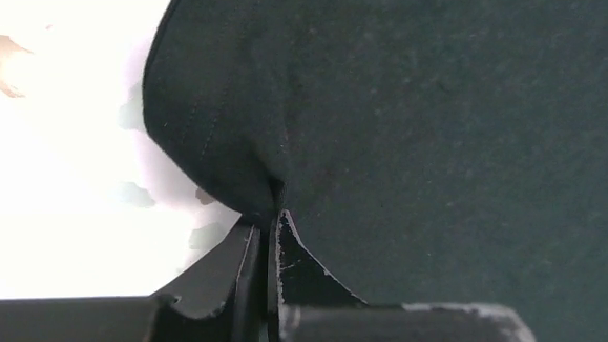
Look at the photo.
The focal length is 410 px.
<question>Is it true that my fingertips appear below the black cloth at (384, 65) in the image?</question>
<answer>yes</answer>
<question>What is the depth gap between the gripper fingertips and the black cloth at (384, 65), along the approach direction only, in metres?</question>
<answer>approx. 0.046 m</answer>
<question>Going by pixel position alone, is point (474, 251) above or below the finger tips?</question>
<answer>below</answer>
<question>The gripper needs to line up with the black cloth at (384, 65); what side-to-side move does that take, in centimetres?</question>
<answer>right: 4.4 cm</answer>
